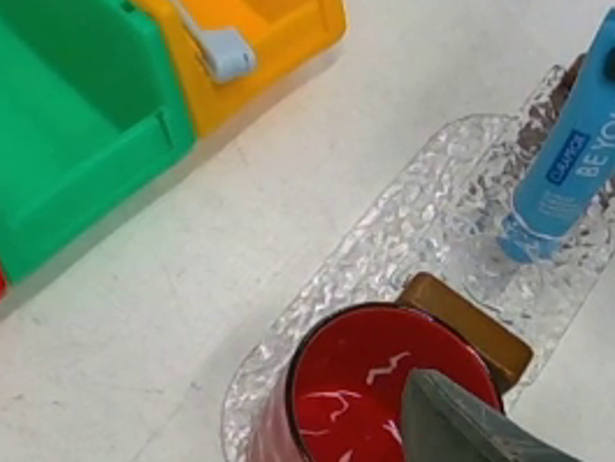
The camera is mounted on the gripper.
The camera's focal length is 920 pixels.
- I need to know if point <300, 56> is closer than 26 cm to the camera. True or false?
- false
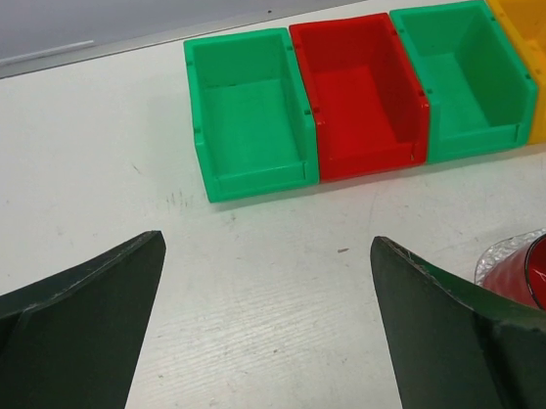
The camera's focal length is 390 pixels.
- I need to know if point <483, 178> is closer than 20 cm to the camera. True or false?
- false
